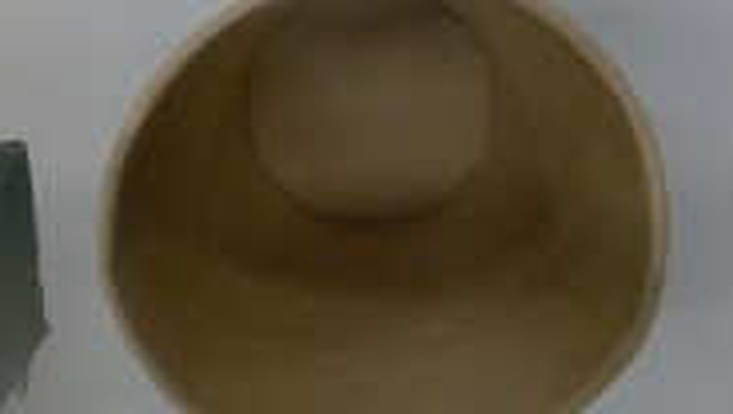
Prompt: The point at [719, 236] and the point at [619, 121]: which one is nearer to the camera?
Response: the point at [619, 121]

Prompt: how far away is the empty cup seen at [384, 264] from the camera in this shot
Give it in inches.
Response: 7.0 in

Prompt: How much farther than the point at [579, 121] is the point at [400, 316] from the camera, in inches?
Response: 1.1 in

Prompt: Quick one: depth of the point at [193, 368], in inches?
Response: 5.0 in

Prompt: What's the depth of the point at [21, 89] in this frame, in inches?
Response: 7.4 in

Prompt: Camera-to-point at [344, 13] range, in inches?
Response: 7.1 in

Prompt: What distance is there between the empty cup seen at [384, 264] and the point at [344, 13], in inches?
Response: 2.1 in

